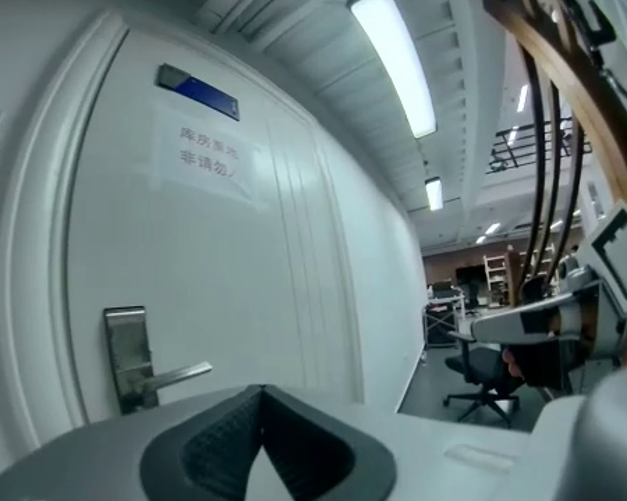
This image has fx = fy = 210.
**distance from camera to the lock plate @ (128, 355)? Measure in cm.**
I'd say 22 centimeters.

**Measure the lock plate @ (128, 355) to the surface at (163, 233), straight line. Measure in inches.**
Just about 9 inches.

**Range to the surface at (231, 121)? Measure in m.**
0.59 meters or so.

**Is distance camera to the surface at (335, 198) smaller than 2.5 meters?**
yes

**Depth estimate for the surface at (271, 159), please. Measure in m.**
Around 0.70 meters.

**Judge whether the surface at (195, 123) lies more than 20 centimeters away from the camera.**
yes

